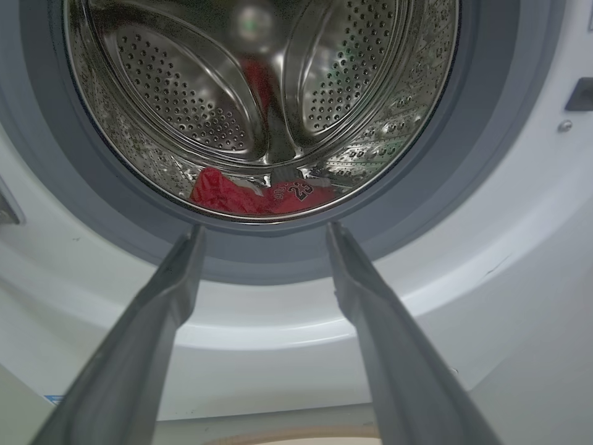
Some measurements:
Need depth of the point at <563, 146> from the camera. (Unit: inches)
9.1 inches.
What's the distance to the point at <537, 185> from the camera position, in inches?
9.9 inches.
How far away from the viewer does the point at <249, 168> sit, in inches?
24.7 inches.
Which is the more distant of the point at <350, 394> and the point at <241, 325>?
The point at <350, 394>.
